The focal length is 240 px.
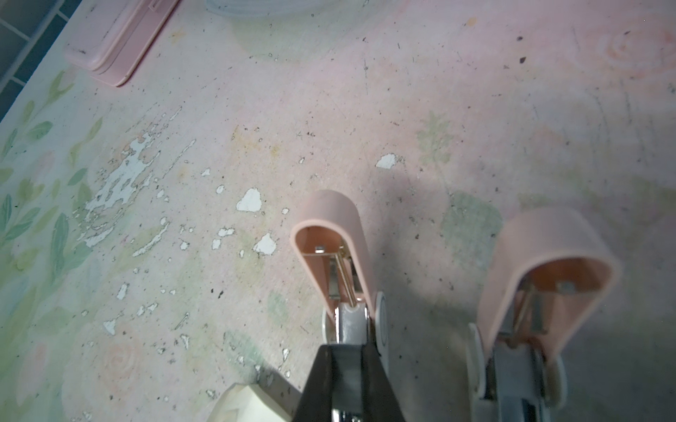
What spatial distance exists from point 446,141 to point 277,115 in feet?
0.417

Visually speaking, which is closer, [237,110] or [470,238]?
[470,238]

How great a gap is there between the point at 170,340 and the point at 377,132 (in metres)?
0.193

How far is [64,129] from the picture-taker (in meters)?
0.282

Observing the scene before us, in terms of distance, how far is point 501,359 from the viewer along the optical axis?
9.3 cm

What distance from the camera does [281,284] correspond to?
0.490 feet

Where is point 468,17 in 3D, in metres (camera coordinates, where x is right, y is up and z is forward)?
(0.083, 0.128, 0.160)

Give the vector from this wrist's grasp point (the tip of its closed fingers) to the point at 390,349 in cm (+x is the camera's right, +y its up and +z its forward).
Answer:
(2.5, -1.1, 2.8)

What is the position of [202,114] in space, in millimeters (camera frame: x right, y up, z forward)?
(-128, 90, 215)

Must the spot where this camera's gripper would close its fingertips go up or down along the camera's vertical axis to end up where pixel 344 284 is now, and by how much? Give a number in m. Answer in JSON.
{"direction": "up", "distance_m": 0.025}

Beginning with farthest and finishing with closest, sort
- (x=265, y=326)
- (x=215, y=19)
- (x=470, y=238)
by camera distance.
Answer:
(x=215, y=19)
(x=265, y=326)
(x=470, y=238)

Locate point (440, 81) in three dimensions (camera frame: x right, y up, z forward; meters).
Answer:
(0.062, 0.084, 0.154)

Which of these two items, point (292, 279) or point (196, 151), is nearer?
point (292, 279)

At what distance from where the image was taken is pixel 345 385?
7.5 cm

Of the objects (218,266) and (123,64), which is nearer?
(218,266)

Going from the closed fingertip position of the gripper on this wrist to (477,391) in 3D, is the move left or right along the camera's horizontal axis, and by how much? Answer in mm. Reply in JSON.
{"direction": "right", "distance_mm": 54}

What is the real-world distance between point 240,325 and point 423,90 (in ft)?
0.605

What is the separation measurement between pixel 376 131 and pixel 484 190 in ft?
0.241

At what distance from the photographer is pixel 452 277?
12.3 centimetres

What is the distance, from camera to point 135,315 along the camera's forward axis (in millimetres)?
178

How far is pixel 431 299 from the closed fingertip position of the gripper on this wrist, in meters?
0.056

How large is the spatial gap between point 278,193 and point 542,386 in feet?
0.532

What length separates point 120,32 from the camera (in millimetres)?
248

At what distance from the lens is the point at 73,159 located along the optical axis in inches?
10.24

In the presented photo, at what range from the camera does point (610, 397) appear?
0.096 meters

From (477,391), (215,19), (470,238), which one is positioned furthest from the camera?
(215,19)

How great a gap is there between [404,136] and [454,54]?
0.204 ft
